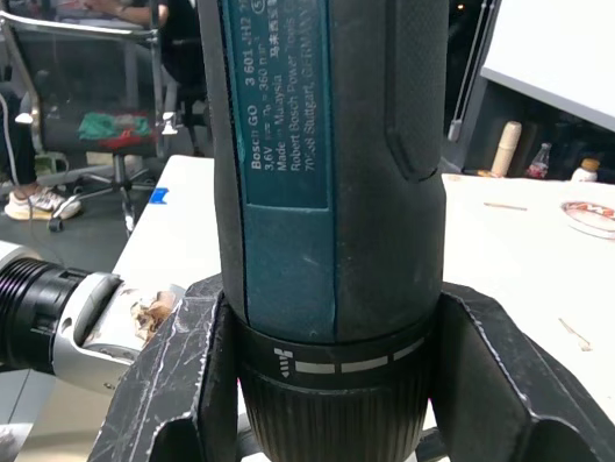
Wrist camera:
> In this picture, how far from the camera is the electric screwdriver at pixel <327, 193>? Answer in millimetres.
about 63 mm
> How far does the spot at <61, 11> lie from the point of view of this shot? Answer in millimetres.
about 1319 mm
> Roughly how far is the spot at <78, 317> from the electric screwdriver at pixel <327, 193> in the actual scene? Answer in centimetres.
about 19.7 cm
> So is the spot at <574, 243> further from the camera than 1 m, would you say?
nope
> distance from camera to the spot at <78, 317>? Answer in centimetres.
about 21.7 cm
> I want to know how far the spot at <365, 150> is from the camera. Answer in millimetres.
about 62 mm
